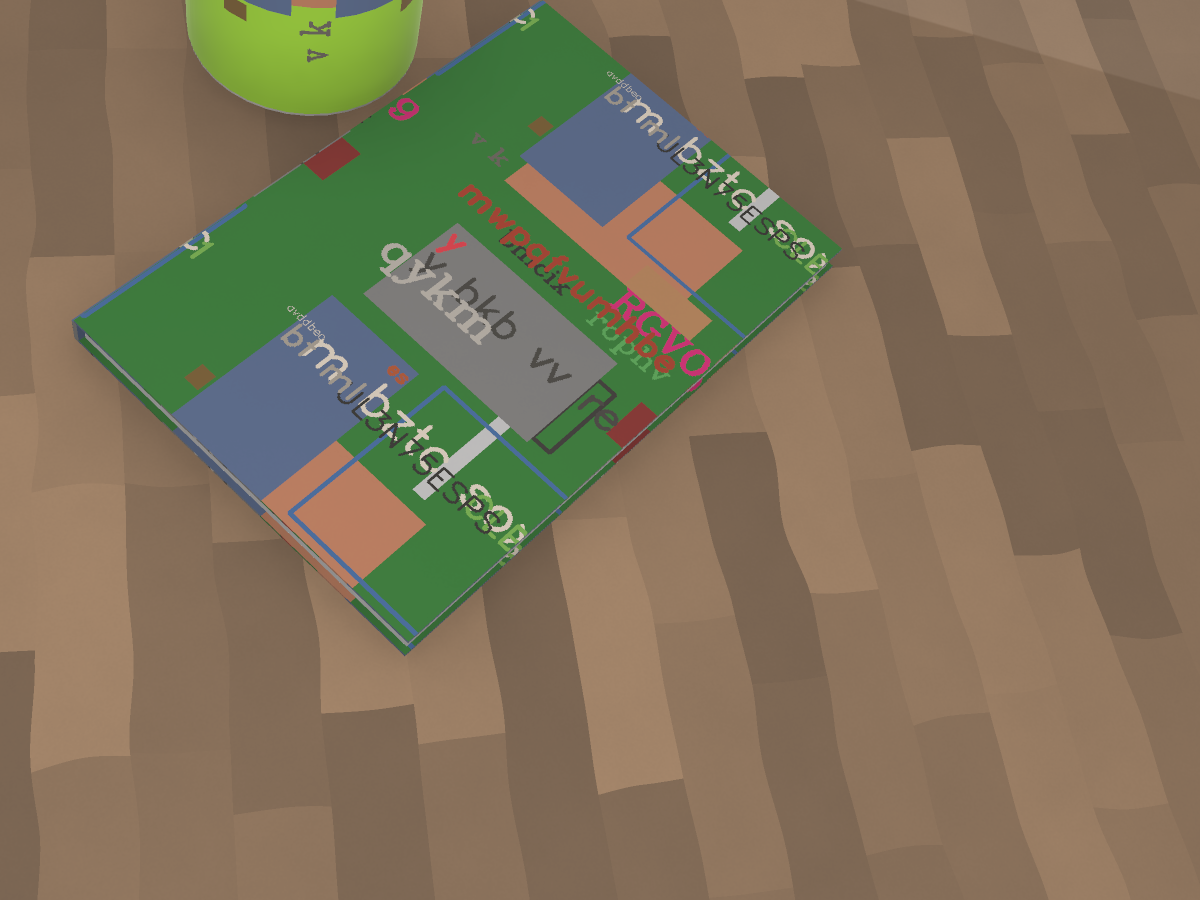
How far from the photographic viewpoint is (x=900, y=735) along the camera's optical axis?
1.498 ft

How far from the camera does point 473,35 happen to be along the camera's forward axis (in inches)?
21.62

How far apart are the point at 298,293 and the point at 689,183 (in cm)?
13.2

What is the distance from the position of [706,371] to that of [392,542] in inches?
4.38

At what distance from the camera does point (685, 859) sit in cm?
42.8

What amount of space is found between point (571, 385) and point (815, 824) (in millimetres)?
143

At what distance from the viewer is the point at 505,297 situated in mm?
488

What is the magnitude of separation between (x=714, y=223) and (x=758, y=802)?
18.4cm

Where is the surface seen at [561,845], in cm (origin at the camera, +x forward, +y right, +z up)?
(42.3, -1.0, -10.3)

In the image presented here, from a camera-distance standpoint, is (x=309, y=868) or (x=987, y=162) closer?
(x=309, y=868)

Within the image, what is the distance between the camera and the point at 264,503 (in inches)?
17.37

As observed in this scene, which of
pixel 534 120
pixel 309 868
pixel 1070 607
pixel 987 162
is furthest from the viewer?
pixel 987 162

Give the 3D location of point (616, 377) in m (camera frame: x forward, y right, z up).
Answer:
(0.482, 0.005, 0.021)

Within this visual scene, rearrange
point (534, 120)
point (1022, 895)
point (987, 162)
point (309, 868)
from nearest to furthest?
point (309, 868), point (1022, 895), point (534, 120), point (987, 162)

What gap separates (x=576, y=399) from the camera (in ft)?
1.562

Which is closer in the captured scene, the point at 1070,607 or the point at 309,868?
the point at 309,868

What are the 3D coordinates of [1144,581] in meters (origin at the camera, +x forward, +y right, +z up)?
(0.497, 0.166, -0.040)

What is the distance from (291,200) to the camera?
1.608ft

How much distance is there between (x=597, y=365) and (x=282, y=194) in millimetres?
108

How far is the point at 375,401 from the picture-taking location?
46.3 centimetres

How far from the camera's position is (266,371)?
18.13 inches
